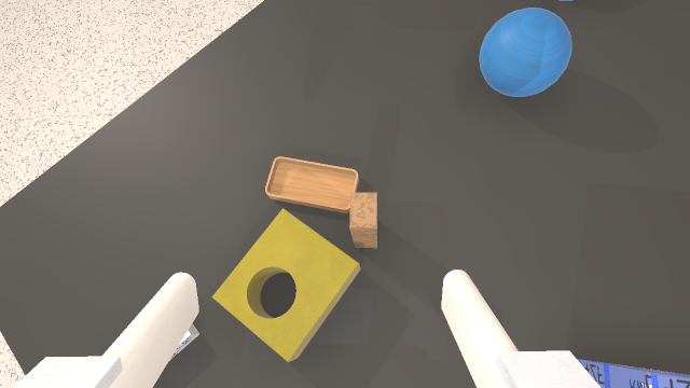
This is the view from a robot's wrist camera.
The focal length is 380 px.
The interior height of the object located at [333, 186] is 0.8 cm.
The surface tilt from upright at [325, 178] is 90°.
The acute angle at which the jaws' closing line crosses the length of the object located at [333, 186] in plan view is 13°.
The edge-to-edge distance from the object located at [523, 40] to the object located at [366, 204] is 14.0 cm.
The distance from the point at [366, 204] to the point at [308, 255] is 6.0 cm.
